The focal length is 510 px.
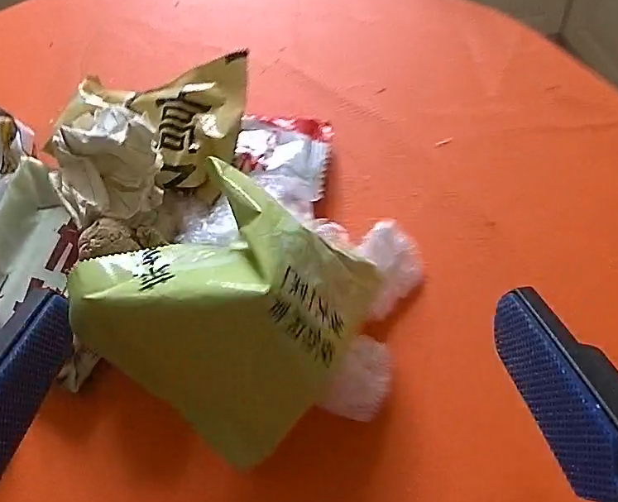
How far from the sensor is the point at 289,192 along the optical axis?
0.520 feet

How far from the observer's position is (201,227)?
0.491ft

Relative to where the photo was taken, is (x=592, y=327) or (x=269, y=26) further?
(x=269, y=26)

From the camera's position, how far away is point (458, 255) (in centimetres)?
16.2

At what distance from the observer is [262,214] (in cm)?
10.7

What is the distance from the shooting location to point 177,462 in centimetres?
13.8

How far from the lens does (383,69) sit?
20.4 centimetres

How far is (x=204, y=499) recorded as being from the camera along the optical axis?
0.133 metres

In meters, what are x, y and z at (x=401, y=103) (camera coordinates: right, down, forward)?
(0.037, -0.057, 0.194)

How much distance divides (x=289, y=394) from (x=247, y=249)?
3.5 cm

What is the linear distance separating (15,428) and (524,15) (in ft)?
3.904

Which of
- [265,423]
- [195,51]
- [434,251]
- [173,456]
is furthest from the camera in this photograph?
[195,51]

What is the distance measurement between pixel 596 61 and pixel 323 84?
41.93 inches

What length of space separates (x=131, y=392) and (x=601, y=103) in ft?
0.687

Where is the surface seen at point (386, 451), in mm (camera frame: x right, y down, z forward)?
(22, 57, 136)

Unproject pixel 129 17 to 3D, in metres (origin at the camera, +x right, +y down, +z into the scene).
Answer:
(-0.096, -0.121, 0.239)

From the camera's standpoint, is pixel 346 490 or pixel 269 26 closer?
pixel 346 490

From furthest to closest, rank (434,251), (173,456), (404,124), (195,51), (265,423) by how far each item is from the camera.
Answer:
(195,51), (404,124), (434,251), (173,456), (265,423)

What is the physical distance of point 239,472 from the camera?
13.6 cm

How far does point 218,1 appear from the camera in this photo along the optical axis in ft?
0.780

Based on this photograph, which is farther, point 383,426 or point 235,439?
point 383,426

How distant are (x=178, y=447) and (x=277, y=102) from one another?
0.442 ft
